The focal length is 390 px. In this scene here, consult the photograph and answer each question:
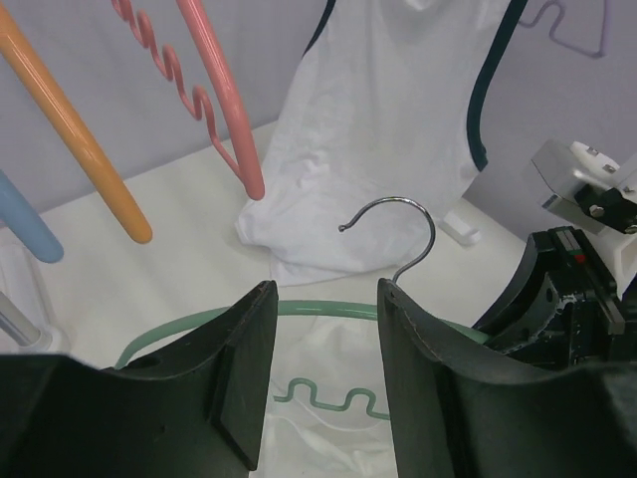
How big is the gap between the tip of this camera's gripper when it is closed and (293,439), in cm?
35.8

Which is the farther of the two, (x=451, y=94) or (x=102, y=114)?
(x=102, y=114)

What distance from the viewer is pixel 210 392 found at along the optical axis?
69 millimetres

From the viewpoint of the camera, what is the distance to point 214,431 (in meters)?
0.072

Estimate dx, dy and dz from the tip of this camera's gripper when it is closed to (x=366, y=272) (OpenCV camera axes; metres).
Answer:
(0.066, 0.032, 0.458)

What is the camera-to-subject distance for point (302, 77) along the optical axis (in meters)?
0.576

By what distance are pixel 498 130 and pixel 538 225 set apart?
188 mm

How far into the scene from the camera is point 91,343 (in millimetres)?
512

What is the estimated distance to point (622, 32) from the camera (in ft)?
1.606

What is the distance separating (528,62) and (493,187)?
0.753 feet

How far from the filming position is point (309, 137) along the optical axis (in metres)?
0.611

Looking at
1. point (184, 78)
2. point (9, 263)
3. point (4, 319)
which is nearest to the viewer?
point (4, 319)

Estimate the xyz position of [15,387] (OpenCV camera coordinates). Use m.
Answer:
(-0.026, 0.013, 0.033)

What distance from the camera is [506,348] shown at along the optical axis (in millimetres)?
237

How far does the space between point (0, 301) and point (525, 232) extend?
791 mm

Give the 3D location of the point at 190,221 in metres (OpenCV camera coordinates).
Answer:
(-0.227, -0.031, 0.661)

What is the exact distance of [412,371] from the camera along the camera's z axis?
8.9cm

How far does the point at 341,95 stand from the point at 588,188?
450mm

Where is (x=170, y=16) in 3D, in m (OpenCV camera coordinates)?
(-0.236, -0.344, 0.593)

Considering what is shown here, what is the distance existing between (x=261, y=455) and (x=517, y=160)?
611 mm

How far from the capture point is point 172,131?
725mm

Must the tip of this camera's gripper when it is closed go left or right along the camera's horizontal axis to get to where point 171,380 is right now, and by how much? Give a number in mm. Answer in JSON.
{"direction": "left", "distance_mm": 22}

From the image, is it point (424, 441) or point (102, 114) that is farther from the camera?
point (102, 114)

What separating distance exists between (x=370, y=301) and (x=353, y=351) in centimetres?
10.0

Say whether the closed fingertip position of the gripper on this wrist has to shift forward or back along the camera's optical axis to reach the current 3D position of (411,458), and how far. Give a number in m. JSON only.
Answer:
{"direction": "back", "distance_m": 0.058}

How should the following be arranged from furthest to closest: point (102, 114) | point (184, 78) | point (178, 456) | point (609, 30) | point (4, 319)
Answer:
point (184, 78)
point (102, 114)
point (609, 30)
point (4, 319)
point (178, 456)
